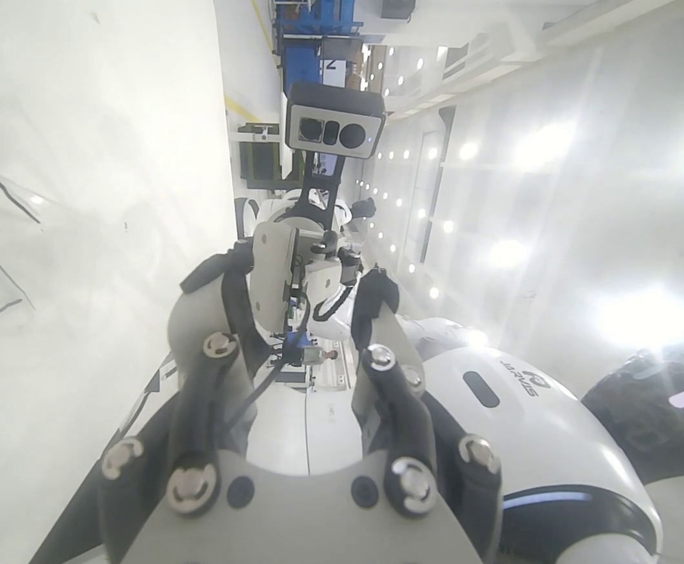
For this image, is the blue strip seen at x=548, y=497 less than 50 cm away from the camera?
yep
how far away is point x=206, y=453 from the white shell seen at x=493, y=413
43.9 cm
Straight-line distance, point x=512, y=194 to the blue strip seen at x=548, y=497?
528.8 cm
